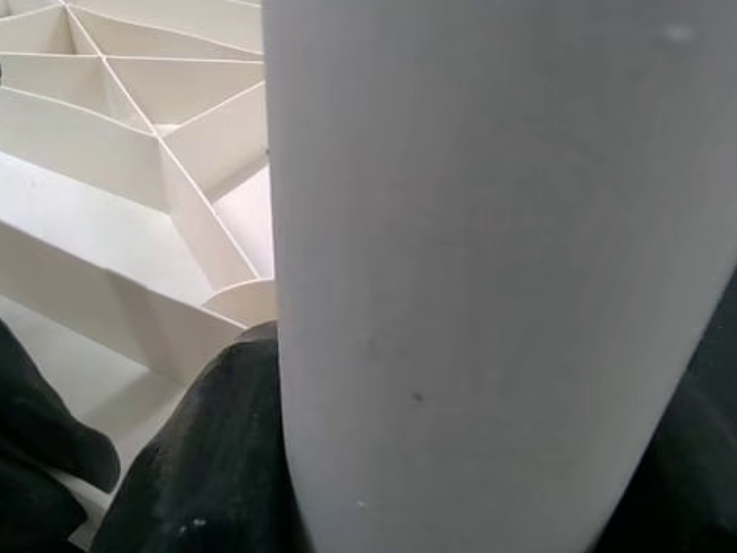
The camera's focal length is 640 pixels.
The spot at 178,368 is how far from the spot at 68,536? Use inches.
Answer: 2.3 inches.
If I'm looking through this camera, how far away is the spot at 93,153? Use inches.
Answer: 10.2 inches.
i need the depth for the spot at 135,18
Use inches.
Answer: 16.1 inches.
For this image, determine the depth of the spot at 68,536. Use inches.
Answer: 4.8 inches.
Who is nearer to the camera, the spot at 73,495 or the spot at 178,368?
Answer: The spot at 73,495.
